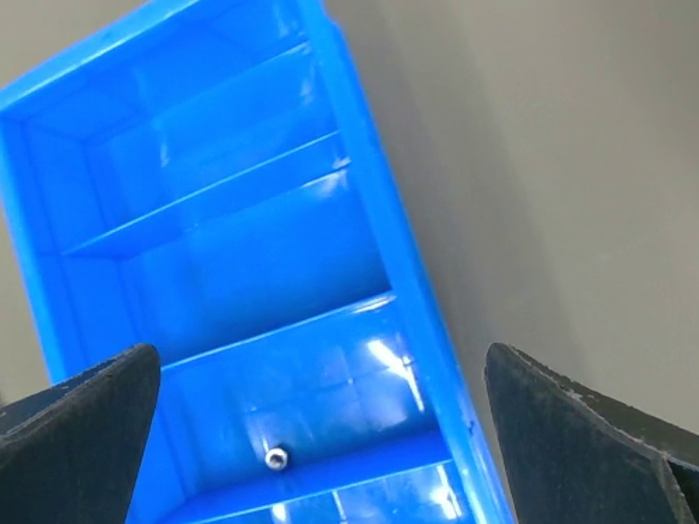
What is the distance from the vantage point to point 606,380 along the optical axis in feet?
0.951

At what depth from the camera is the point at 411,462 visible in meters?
0.267

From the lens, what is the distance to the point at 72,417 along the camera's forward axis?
0.098 meters

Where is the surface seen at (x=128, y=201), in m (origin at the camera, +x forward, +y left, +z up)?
(0.365, 0.148, 0.040)

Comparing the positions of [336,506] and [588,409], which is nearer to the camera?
[588,409]

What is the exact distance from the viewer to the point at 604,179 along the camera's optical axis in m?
0.293

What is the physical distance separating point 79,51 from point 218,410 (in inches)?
8.66

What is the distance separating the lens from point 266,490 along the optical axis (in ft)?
0.986

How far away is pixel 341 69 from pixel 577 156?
13.8cm

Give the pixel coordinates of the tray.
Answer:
[370,221]

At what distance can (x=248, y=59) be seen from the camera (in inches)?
13.04

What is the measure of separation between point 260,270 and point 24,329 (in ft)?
0.637

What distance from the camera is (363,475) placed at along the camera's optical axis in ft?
0.897

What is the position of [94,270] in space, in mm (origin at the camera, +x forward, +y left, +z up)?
(328, 154, -5)

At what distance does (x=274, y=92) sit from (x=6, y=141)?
154mm

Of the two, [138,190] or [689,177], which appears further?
[138,190]

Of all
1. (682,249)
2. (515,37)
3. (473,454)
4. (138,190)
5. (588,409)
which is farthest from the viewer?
(138,190)

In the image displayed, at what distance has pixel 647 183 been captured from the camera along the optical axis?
288 millimetres
